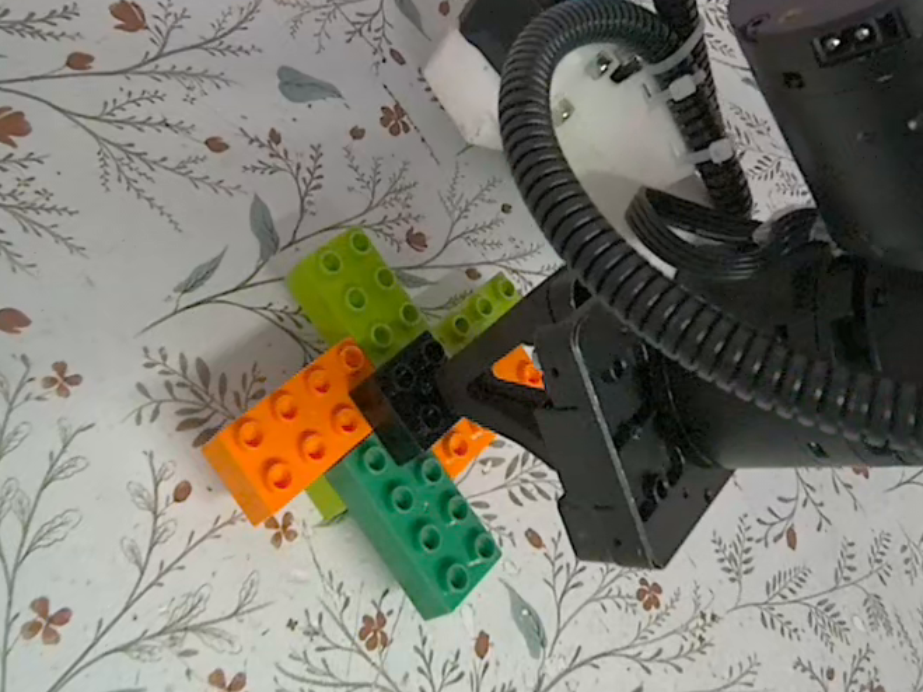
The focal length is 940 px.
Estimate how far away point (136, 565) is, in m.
0.32
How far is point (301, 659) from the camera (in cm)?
33.3
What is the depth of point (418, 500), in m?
0.34
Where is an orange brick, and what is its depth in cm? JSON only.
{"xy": [279, 447], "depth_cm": 32.7}
